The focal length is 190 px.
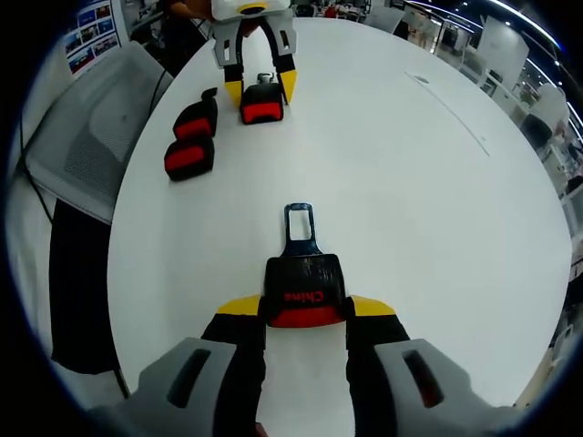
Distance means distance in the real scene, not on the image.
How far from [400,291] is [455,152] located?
0.243 metres

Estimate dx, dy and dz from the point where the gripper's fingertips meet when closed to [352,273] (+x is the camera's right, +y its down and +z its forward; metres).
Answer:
(0.038, -0.020, 0.010)

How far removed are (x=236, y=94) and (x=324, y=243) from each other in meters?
0.201

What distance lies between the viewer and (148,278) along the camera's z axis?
129 millimetres

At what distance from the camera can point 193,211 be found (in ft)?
0.525

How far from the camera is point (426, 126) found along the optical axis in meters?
0.232

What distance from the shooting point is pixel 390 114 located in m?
0.237

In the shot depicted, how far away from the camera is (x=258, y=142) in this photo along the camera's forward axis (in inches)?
7.87

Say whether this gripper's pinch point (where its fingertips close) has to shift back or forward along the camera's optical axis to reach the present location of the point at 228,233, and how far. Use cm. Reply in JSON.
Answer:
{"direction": "forward", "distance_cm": 2.5}

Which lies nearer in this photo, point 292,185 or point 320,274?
point 320,274

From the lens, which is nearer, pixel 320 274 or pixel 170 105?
pixel 320 274

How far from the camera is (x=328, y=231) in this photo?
0.497 feet

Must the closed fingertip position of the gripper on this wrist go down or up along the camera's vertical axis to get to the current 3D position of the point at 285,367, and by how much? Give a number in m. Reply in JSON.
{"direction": "down", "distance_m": 0.042}

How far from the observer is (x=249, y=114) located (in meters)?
0.197

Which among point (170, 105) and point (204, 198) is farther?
point (170, 105)

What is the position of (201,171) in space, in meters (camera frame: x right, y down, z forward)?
(-0.095, -0.046, 0.175)

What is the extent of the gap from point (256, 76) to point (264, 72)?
0.083 ft

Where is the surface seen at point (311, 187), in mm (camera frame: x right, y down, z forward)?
(13, -27, 171)

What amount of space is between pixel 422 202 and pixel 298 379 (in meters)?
0.191

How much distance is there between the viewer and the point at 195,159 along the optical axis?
0.161 m

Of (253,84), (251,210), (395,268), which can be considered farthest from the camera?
(253,84)

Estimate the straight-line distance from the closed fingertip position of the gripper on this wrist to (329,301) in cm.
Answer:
2.8

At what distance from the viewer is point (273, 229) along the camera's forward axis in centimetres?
15.2

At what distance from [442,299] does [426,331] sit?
3.2 centimetres

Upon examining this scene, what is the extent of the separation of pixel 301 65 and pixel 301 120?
0.213m

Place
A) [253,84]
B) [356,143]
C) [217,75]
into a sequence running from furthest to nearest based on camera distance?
[217,75] → [253,84] → [356,143]

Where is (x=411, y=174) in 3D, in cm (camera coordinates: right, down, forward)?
(12.6, -4.7, 18.2)
